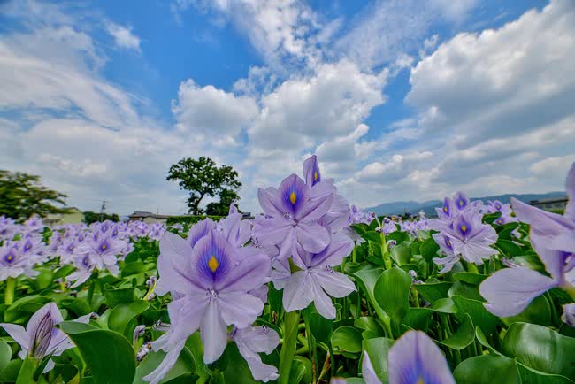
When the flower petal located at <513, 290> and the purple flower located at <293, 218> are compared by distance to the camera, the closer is the flower petal.
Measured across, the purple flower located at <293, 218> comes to 55 mm.
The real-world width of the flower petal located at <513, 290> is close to 22 mm.
